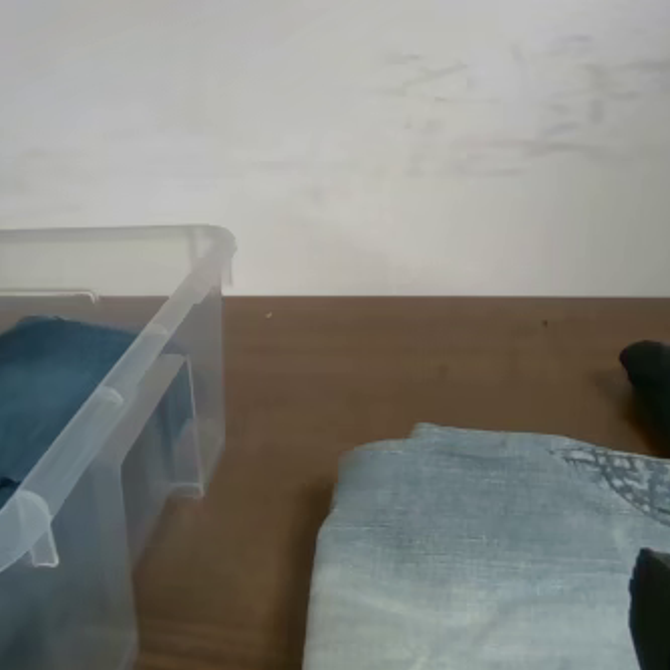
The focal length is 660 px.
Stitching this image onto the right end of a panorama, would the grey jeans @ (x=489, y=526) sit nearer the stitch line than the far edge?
no

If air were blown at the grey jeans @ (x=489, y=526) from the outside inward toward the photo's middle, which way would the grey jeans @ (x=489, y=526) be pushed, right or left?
left

